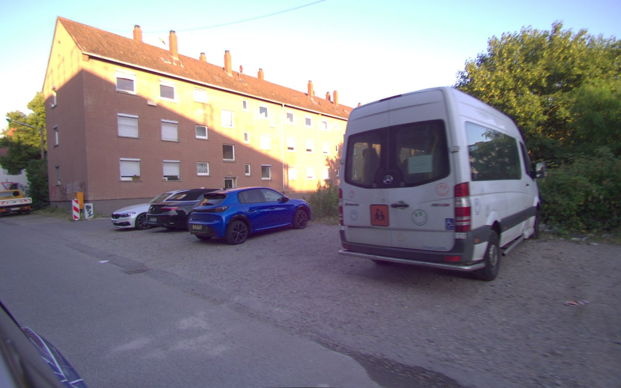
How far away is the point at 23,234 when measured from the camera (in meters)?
13.4

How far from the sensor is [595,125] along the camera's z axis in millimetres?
12960

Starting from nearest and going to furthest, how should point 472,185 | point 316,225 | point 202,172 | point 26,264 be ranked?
point 472,185, point 26,264, point 316,225, point 202,172

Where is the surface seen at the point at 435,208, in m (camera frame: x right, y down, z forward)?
(1.58, 0.18, 3.92)

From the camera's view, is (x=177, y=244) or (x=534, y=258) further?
(x=177, y=244)

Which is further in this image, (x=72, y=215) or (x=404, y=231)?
(x=72, y=215)

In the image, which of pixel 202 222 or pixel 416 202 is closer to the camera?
pixel 416 202

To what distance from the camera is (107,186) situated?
65.0 ft

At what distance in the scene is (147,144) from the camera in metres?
21.8

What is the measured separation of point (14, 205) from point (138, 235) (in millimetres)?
19550

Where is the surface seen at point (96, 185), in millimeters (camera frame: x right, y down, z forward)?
(-12542, -414, 19378)

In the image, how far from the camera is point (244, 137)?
28.3 metres

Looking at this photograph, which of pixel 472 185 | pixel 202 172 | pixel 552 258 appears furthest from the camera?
pixel 202 172

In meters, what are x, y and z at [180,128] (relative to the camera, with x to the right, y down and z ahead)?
(-9.11, -4.54, 23.47)

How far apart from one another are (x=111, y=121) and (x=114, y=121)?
15 cm

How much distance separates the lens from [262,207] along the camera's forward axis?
906cm

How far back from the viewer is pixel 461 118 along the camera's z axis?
3.82 metres

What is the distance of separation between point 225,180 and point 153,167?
6144 millimetres

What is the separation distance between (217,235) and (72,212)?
16.0 m

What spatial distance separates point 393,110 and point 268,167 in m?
26.3

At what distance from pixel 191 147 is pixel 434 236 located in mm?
22853

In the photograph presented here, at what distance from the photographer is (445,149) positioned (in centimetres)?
390

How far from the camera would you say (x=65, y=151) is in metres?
21.8
